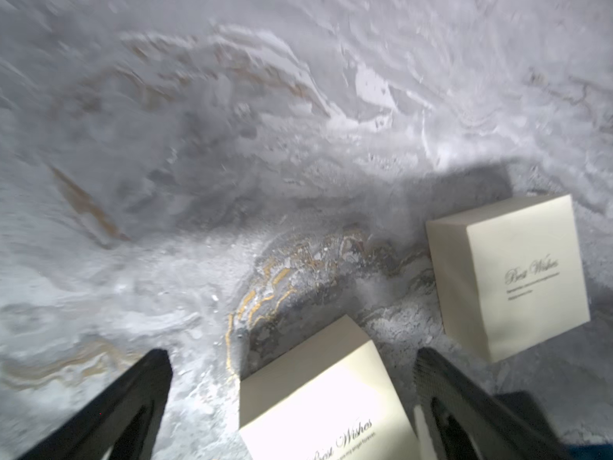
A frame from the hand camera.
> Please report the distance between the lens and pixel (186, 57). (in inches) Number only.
5.7
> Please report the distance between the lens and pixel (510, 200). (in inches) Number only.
7.7
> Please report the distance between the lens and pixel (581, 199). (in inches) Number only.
8.7
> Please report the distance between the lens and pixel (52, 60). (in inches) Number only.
5.1
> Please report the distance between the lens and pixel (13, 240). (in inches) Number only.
5.2
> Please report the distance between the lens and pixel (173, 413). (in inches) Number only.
6.1
